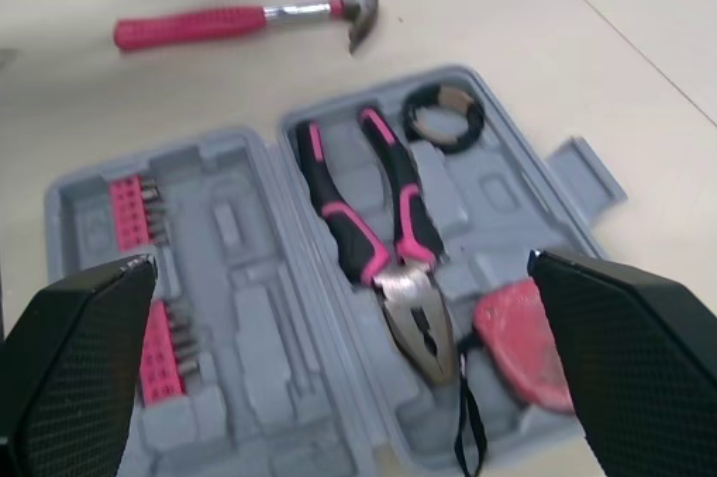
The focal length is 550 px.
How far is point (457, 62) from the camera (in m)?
0.35
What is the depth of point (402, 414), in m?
0.23
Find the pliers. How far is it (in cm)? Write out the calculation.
Position in the image: (410, 300)
Endpoints: (339, 265), (436, 231)
Size in the image = sqrt((436 - 339)^2 + (265 - 231)^2) = 103 px
Real size ≈ 4.9 cm
Distance = focal length * real size / size in the image = 550 * 4.9 / 103 = 26.2 cm
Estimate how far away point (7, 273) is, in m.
0.30
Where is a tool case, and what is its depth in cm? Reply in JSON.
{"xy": [302, 384], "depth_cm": 24.0}
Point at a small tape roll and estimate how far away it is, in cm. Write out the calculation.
Position in the image: (448, 97)
Endpoints: (404, 102), (480, 132)
Size in the image = sqrt((480 - 404)^2 + (132 - 102)^2) = 82 px
Real size ≈ 4.5 cm
Distance = focal length * real size / size in the image = 550 * 4.5 / 82 = 30.2 cm
